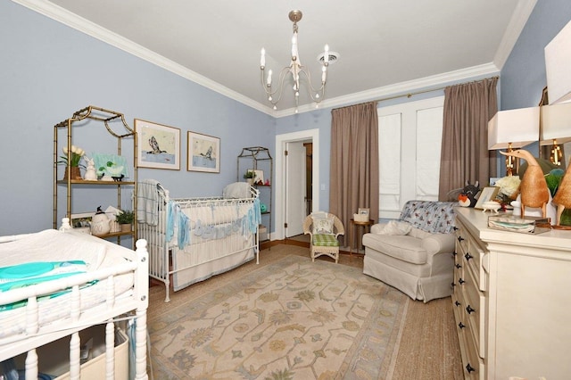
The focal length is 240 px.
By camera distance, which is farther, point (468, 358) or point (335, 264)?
point (335, 264)

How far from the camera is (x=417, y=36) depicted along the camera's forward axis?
2512 millimetres

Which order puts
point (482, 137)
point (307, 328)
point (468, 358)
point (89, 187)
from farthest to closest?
point (482, 137), point (89, 187), point (307, 328), point (468, 358)

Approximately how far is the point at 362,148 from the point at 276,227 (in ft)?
7.67

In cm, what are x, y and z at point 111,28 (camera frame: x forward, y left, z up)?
(245, 182, 168)

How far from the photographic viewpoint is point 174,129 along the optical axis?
125 inches

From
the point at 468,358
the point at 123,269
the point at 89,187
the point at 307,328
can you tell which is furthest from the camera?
the point at 89,187

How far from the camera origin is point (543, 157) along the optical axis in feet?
5.61

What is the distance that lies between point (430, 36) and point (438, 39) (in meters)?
0.14

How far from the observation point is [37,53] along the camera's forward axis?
6.84 ft

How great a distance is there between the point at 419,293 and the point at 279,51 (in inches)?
122

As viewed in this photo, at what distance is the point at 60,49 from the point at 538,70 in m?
4.20

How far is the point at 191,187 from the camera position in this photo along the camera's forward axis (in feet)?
11.4

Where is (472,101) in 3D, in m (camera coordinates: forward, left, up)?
(3.15, -2.50, 1.19)

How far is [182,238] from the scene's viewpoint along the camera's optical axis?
99.8 inches

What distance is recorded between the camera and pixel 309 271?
3.24 m

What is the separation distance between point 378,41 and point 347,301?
2823 mm

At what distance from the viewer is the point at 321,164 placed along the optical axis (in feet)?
14.8

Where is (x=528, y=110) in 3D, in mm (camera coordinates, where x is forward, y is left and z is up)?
(1508, -1559, 512)

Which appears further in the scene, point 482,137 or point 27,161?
point 482,137

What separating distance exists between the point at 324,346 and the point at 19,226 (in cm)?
273

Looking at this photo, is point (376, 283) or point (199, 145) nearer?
point (376, 283)

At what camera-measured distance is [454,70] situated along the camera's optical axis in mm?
3232
